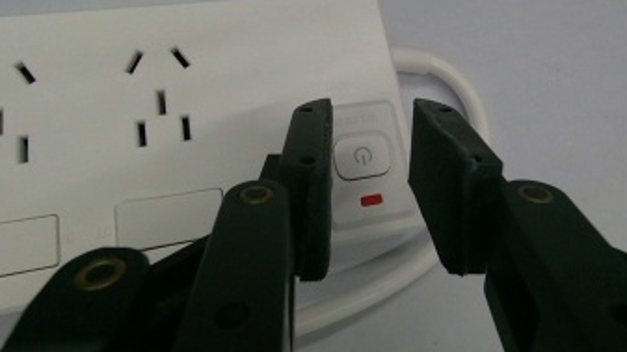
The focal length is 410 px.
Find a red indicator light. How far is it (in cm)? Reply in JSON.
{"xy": [369, 200], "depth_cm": 12.4}
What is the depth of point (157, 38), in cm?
12.9
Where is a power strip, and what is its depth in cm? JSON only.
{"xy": [121, 107], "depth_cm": 12.1}
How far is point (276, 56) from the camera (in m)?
0.134
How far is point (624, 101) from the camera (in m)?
0.179
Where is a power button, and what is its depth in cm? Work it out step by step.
Position in the image: (361, 153)
Edges: (362, 135), (362, 177)
Size in pixels = 177 − 135 = 42 px
Actual size ≈ 1.4 cm
Distance from the camera = focal length × actual size ÷ size in pixels = 410 × 1.4 ÷ 42 = 13.7 cm
